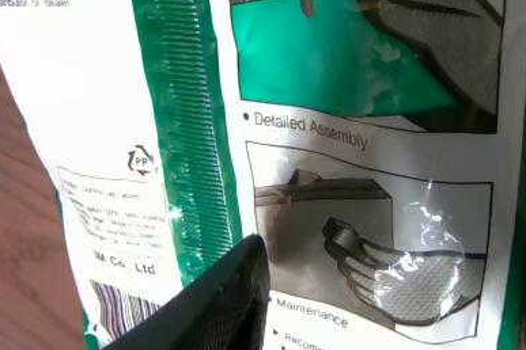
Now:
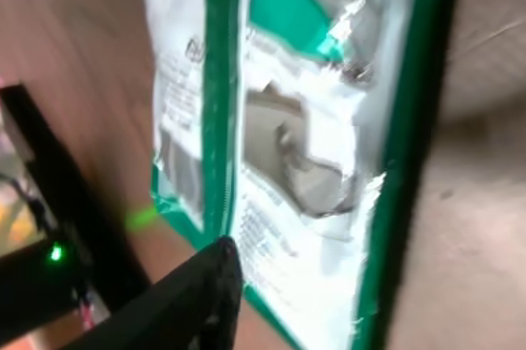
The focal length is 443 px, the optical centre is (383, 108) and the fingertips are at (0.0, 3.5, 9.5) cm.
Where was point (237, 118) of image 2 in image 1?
[243, 228]
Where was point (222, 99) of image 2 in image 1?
[209, 212]
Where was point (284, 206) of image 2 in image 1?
[359, 323]
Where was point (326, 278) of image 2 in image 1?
out of view
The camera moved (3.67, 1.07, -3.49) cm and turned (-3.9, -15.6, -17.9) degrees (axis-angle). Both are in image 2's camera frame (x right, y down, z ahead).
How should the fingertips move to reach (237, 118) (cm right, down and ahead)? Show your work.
In image 1: (243, 228)
Lens distortion: small
Without the rotation = (243, 228) rotated by (3.9, 15.6, 17.9) degrees = (344, 164)
Parallax in x = 344 - 237 = 107 px
Pixels from centre = 344 - 383 = -39 px
Depth = (focal length * move right - pixels from centre * move ahead) / parallax = (443 * 3.67 - (-39) * (-3.49)) / 107 = (1625.81 - 136.11) / 107 = 1489.7 / 107 = 13.9 cm
Right of the camera = (x - centre x) * depth / focal length = (237 - 383) * 13.9 / 443 = -4.6 cm
Down from the camera = (y - centre y) * depth / focal length = (118 - 108) * 13.9 / 443 = 0.3 cm
Offset = (right, down, depth) - fingertips = (-4.6, 0.3, 13.9) - (0.0, 3.5, 9.5) = (-4.6, -3.2, 4.4) cm
Between the fingers? no
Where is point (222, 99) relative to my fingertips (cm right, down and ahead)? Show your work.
In image 1: (209, 212)
Lens distortion: small
Without the rotation = (209, 212) rotated by (3.9, 15.6, 17.9) degrees = (320, 139)
Parallax in x = 320 - 222 = 98 px
Pixels from centre = 320 - 383 = -63 px
Depth = (focal length * move right - pixels from centre * move ahead) / parallax = (443 * 3.67 - (-63) * (-3.49)) / 98 = (1625.81 - 219.87) / 98 = 1405.94 / 98 = 14.3 cm
Right of the camera = (x - centre x) * depth / focal length = (222 - 383) * 14.3 / 443 = -5.2 cm
Down from the camera = (y - centre y) * depth / focal length = (99 - 108) * 14.3 / 443 = -0.3 cm
Offset = (right, down, depth) - fingertips = (-5.2, -0.3, 14.3) - (0.0, 3.5, 9.5) = (-5.2, -3.8, 4.8) cm
Between the fingers? no
